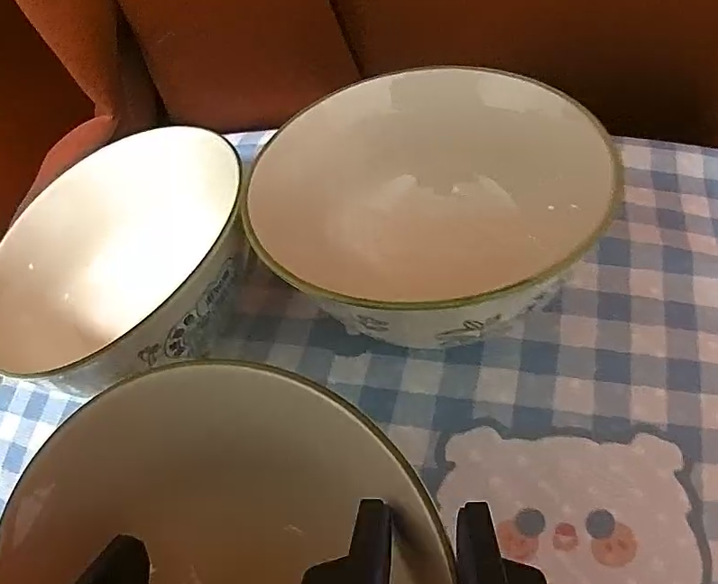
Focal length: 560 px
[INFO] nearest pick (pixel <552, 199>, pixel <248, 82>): Pixel <552, 199>
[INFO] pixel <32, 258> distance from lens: 22.1 centimetres
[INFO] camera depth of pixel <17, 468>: 22.4 centimetres
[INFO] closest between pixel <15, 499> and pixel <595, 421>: Pixel <15, 499>
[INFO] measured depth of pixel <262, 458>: 12.9 centimetres
